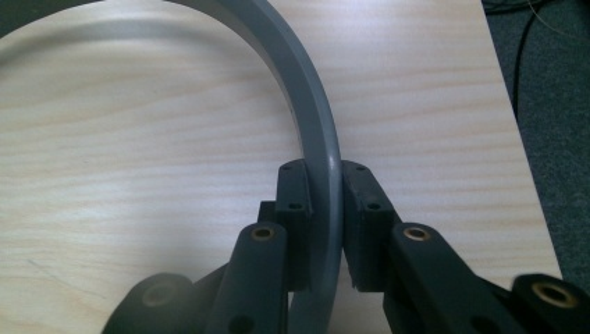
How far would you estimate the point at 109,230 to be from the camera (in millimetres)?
140

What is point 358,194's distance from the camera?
84mm

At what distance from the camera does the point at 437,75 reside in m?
0.16

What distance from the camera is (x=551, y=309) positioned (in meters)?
0.05

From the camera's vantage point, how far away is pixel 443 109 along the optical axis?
15.6 centimetres

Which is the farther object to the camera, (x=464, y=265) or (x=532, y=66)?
(x=532, y=66)

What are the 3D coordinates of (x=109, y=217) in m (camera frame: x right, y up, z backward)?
(-0.088, -0.024, -0.142)

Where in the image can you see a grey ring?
[306,105]

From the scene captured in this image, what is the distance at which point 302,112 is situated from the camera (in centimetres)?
10.4

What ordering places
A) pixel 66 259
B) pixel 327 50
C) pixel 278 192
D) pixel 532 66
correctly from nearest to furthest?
1. pixel 278 192
2. pixel 66 259
3. pixel 327 50
4. pixel 532 66

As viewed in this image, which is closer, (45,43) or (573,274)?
(45,43)

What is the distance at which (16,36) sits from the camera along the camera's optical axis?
186 mm

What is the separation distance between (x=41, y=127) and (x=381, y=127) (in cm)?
18.2

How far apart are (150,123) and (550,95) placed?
1095mm

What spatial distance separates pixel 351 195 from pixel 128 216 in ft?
0.36

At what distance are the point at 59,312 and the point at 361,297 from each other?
129 mm

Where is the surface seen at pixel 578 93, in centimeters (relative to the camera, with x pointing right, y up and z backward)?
(81.7, 20.8, -86.1)

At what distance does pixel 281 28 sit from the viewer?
4.34 inches
